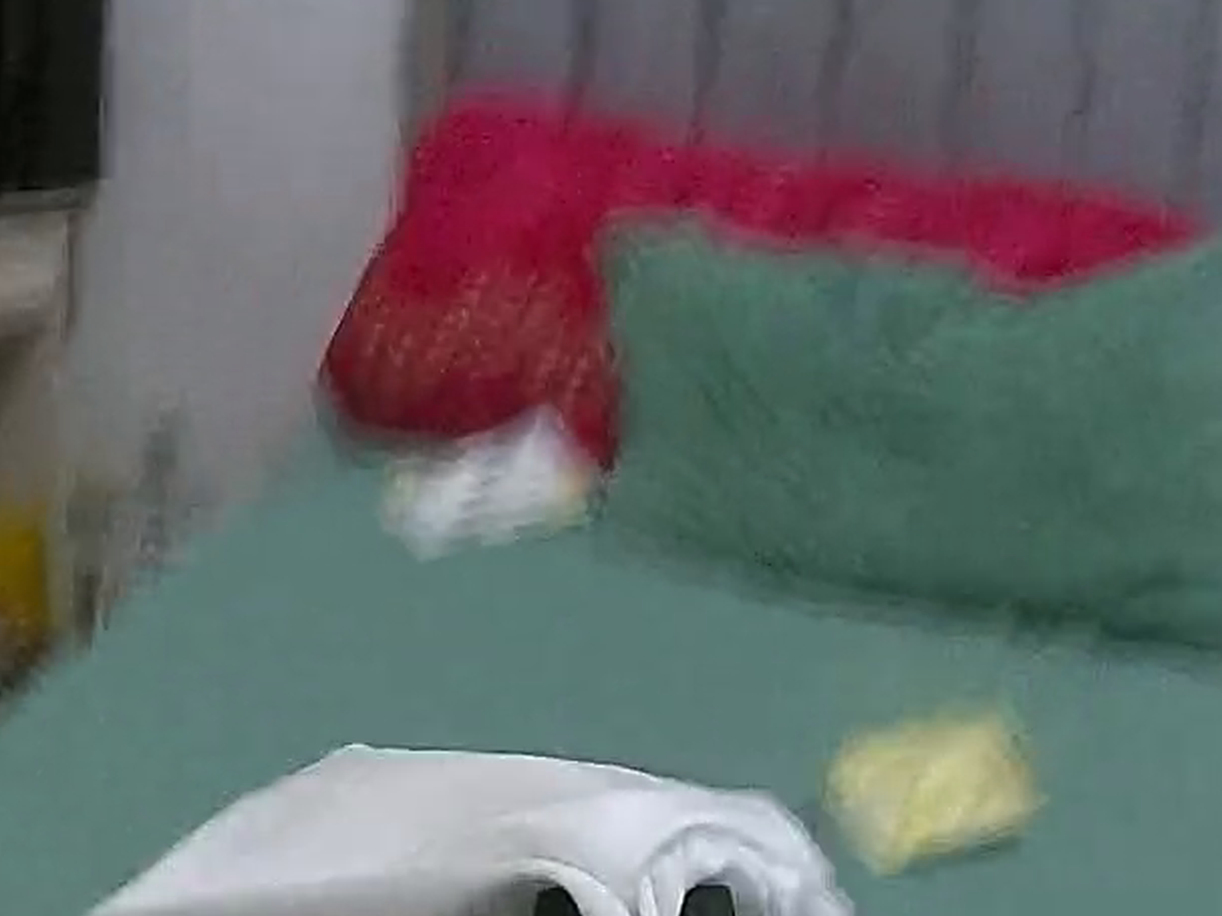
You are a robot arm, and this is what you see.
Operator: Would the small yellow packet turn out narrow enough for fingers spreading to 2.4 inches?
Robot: No
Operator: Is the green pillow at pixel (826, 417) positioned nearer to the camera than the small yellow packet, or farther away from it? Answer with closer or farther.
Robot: Farther
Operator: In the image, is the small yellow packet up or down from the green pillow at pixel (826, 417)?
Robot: Down
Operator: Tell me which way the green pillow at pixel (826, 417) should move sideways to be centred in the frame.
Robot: Left
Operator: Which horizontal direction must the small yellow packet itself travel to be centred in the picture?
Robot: Left
